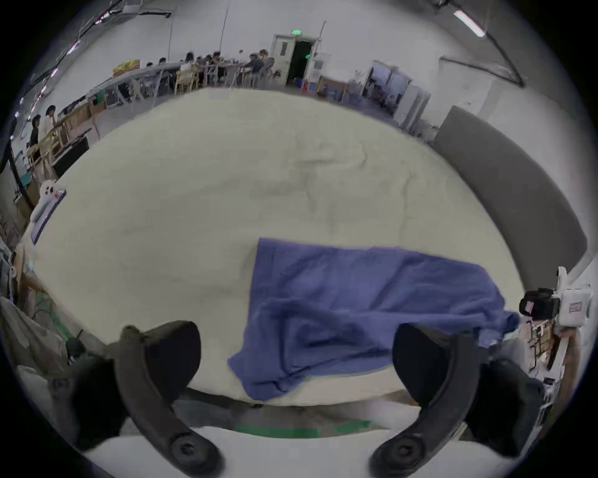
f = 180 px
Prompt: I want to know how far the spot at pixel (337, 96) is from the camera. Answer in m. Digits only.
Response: 4.94

